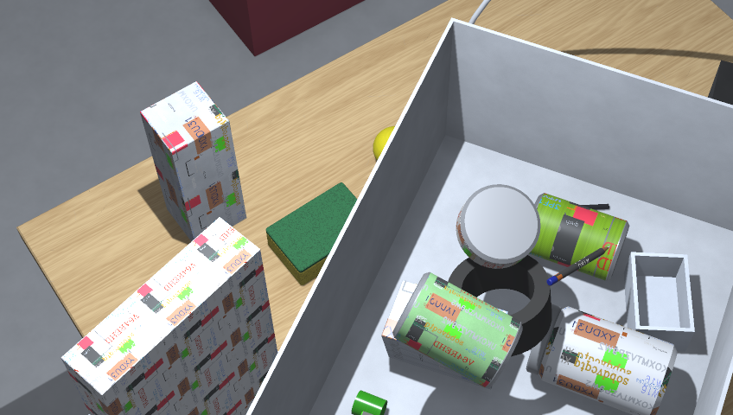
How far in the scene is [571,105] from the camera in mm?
1401

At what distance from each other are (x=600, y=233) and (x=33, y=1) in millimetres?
1738

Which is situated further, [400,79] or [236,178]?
[400,79]

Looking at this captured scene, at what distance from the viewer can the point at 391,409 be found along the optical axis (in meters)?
1.345

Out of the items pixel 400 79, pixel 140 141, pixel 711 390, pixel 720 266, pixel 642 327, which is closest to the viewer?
pixel 711 390

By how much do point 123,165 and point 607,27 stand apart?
3.824 feet

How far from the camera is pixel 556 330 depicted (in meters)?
1.301

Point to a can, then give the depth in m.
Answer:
(458, 330), 1.156 m

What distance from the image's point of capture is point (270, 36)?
2586 mm

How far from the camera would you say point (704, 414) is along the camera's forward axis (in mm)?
1214

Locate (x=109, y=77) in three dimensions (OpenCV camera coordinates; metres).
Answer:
(-0.550, -0.278, 2.583)

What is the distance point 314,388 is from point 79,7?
1621 millimetres

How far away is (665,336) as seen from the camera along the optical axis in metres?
1.352

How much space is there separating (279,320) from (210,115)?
10.15 inches

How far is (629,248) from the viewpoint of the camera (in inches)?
57.23

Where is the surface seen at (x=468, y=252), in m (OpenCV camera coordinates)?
(0.107, 0.047, 1.262)

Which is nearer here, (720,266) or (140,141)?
(720,266)

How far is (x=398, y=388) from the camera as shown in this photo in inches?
53.49
